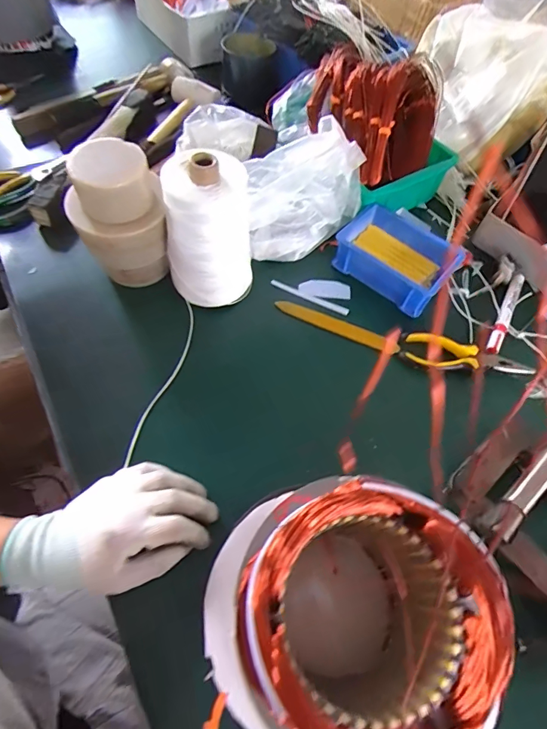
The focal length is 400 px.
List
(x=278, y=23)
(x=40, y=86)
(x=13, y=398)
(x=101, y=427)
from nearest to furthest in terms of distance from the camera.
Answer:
1. (x=101, y=427)
2. (x=278, y=23)
3. (x=40, y=86)
4. (x=13, y=398)

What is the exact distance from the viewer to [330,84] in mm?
586

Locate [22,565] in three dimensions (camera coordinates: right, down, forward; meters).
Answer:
(-0.214, 0.171, 0.341)

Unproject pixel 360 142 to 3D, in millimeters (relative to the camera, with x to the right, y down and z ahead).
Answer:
(126, -320, 576)

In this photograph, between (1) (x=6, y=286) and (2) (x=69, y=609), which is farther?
(1) (x=6, y=286)

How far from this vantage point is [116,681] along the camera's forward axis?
0.44m

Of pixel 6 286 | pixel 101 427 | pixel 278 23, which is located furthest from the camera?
pixel 278 23

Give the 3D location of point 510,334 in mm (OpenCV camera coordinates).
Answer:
(309, -39, 523)

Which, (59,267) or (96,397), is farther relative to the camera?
(59,267)

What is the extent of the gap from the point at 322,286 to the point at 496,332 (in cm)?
23.3

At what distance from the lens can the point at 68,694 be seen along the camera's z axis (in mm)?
398

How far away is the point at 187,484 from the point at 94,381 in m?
0.21

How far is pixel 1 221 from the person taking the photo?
0.57 metres

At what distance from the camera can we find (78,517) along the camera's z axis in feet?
1.18

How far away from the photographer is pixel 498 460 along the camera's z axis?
0.41m

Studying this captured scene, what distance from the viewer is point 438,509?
24.0 centimetres

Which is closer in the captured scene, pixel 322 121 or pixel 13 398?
pixel 322 121

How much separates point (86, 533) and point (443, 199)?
26.37 inches

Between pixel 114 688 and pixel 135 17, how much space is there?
123.6 cm

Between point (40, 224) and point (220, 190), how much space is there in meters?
0.33

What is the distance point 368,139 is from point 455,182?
176 mm

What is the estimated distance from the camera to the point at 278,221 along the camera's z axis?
49.7 cm

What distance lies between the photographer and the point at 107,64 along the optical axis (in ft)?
3.67
